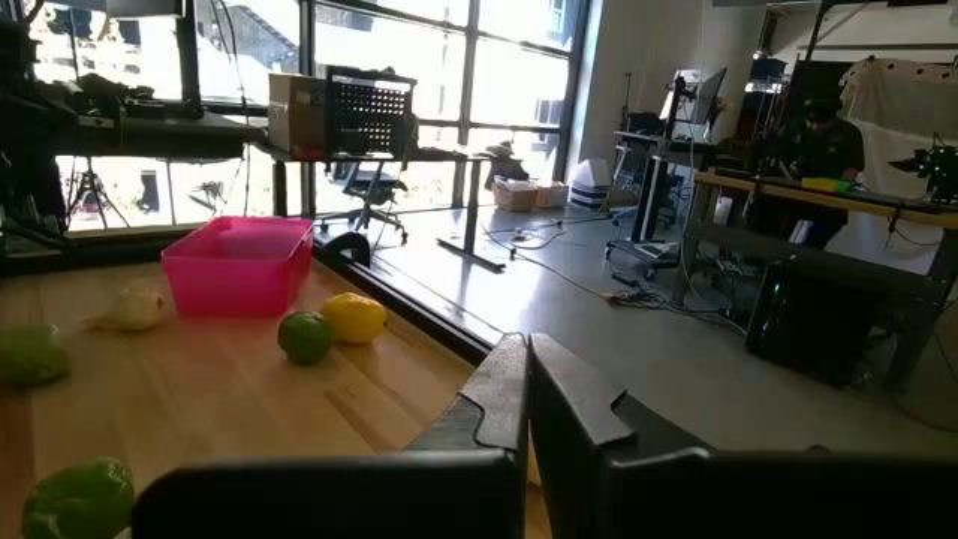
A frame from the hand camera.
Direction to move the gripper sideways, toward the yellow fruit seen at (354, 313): left.
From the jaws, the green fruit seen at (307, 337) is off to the left as seen in the photo.
